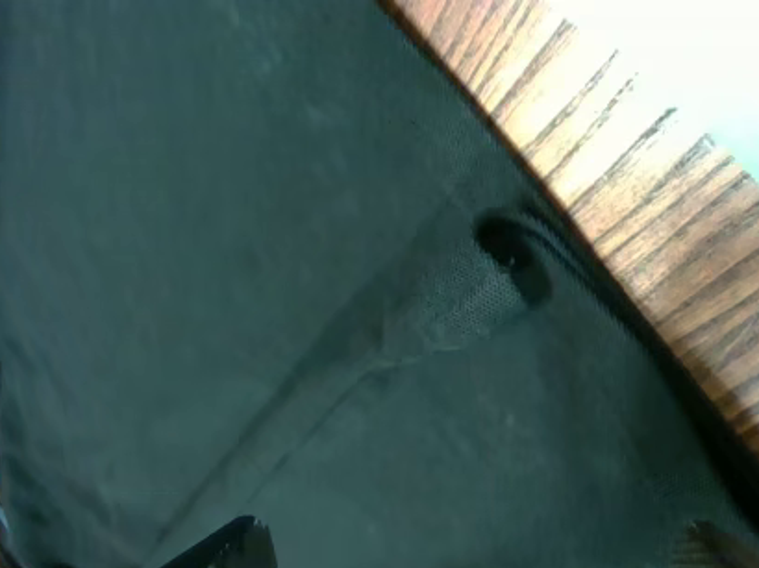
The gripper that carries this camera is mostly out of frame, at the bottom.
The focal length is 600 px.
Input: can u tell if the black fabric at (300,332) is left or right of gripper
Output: Left.
